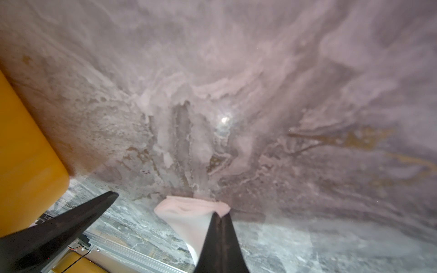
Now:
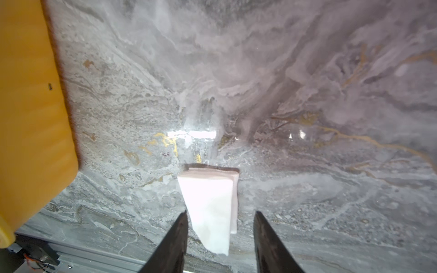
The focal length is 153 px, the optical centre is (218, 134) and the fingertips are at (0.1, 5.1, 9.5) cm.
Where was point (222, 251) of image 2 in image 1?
out of view
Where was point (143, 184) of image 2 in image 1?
[133, 198]
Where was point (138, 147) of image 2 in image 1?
[116, 162]
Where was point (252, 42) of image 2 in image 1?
out of view
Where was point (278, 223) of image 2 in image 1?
[301, 264]
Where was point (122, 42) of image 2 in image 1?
[45, 21]
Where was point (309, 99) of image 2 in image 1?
[372, 102]
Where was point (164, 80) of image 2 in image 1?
[115, 78]
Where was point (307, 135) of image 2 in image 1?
[359, 167]
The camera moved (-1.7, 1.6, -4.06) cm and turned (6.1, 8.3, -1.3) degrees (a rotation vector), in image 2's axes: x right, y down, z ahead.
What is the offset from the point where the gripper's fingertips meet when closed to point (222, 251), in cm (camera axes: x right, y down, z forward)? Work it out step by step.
Same point in image 1: out of view, so can't triangulate
Estimated depth ≈ 15.9 cm
Right of the camera ≈ 0.4 cm
Down from the camera ≈ 11.4 cm
From the fingertips = (right, down, depth) - fingertips = (0.4, 11.4, 15.9) - (0.1, 5.1, 9.5) = (0.3, 6.3, 6.4) cm
Between the fingers? no
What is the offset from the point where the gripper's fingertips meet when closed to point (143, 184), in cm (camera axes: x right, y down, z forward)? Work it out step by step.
Same point in image 1: (133, 198)
Lens distortion: small
Without the rotation = (133, 198) rotated by (-6.1, -8.3, 1.3) degrees = (93, 224)
Parallax in x = 93 - 143 = -50 px
Pixels from centre = 93 - 218 = -125 px
Depth = (focal length * move right - pixels from centre * move ahead) / parallax = (153 * (-1.7) - (-125) * (-4.06)) / (-50) = (-260.1 - 507.5) / (-50) = -767.6 / (-50) = 15.4 cm
Right of the camera ≈ -7.5 cm
Down from the camera ≈ 4.7 cm
From the fingertips = (right, down, depth) - fingertips = (-7.5, 4.7, 15.4) - (0.1, 5.1, 9.5) = (-7.6, -0.4, 5.9) cm
Between the fingers? no
